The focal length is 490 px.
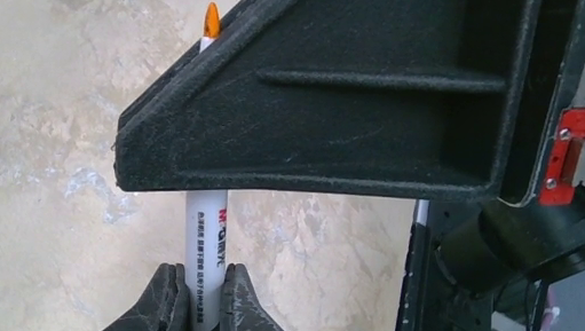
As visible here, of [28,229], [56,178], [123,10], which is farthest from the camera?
[123,10]

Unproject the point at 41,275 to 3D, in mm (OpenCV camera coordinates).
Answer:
(-169, 74, 312)

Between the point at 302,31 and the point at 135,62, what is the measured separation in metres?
0.394

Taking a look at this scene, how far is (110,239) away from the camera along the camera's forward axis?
348 millimetres

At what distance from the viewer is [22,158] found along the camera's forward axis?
0.352m

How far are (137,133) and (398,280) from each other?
0.389 meters

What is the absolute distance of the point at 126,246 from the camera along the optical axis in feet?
1.150

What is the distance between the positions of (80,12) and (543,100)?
463mm

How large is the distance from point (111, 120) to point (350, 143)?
1.129 feet

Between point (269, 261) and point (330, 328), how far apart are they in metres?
0.071

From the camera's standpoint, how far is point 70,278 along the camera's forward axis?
1.047 ft

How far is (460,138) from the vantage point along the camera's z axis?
10.9cm

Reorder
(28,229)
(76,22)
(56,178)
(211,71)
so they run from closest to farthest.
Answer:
(211,71) < (28,229) < (56,178) < (76,22)

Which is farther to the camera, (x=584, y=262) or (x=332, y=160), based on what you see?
(x=584, y=262)

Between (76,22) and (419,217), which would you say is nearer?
(76,22)

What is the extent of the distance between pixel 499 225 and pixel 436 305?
9.5cm

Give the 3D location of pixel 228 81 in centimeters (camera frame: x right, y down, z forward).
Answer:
(-1.3, -1.7, 9.8)

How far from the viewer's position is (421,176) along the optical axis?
0.363ft

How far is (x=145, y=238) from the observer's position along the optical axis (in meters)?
0.361

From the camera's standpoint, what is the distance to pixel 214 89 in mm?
98

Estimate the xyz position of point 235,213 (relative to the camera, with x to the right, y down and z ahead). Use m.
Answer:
(-0.049, 0.040, 0.410)

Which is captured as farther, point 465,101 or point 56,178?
point 56,178

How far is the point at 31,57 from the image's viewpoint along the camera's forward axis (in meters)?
0.407
